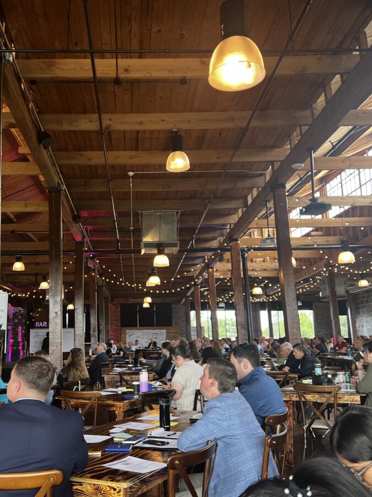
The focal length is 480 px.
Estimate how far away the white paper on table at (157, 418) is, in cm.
391.8
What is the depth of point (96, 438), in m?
3.197
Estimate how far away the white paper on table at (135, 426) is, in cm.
356.8
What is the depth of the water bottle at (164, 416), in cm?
338.3
